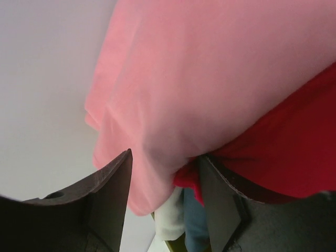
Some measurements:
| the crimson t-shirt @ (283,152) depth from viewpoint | 0.127 m. |
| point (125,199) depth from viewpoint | 0.126 m. |
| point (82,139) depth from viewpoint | 0.286 m. |
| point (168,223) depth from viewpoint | 0.181 m. |
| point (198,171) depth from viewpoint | 0.144 m. |
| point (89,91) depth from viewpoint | 0.249 m. |
